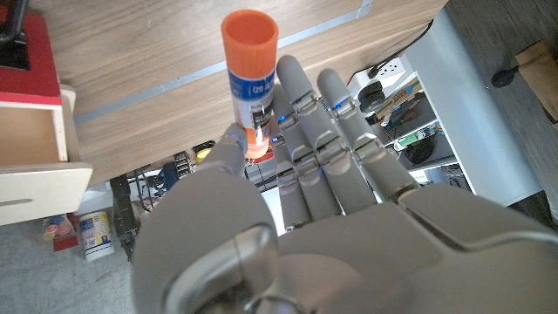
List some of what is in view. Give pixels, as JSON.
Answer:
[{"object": "glue stick", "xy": [250, 78]}]

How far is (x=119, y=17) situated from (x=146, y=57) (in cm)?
5.5

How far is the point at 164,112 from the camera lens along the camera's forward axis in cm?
38.6

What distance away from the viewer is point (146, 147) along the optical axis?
1.583ft

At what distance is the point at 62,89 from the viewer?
0.795ft

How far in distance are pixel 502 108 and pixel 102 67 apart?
75.27 inches

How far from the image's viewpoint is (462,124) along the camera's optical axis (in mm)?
1311

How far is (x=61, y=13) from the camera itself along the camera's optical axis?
0.190 metres

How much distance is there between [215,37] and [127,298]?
1382 mm

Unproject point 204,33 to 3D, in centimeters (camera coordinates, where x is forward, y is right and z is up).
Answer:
(26.6, -10.4, 16.8)

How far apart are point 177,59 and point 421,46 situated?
5.553 ft

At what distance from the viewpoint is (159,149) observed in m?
0.518

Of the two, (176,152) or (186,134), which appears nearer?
(186,134)

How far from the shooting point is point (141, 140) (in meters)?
0.449

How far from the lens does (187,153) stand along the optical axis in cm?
72.5

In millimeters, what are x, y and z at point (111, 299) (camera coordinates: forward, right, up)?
(984, -860, -622)

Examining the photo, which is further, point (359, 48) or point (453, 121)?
point (453, 121)

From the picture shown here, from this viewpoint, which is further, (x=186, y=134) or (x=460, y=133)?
(x=460, y=133)
